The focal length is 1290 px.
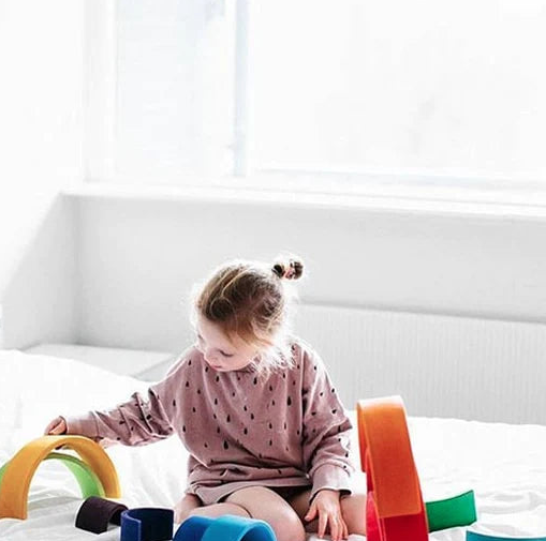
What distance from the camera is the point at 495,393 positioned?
3.61 m

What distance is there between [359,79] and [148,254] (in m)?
0.84

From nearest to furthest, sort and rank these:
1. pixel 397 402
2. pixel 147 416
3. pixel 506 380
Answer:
pixel 397 402 → pixel 147 416 → pixel 506 380

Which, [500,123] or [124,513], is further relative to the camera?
[500,123]

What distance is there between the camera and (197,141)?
4.07m

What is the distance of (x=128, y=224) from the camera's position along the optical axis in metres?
3.98

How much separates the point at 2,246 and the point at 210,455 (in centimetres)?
161

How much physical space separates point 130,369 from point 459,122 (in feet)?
4.01

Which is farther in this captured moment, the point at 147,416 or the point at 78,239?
the point at 78,239

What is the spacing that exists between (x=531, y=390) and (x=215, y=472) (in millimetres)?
1593

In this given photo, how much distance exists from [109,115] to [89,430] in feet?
6.66

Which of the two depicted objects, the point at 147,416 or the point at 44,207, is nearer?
the point at 147,416

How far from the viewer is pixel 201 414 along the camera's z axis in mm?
2235

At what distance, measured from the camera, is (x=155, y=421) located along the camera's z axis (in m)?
2.28

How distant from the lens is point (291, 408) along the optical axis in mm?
2215

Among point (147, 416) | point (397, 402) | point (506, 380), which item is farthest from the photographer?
point (506, 380)

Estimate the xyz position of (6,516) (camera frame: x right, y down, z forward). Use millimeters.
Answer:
(-446, 413, 2148)

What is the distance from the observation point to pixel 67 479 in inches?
93.9

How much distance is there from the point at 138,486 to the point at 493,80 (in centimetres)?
193

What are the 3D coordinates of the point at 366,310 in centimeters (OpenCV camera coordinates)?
(27, 11, 371)

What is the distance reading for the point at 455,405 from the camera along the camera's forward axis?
365cm

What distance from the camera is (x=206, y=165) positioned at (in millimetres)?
4082

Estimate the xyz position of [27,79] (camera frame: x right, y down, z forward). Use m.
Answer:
(-0.70, -0.54, 3.68)
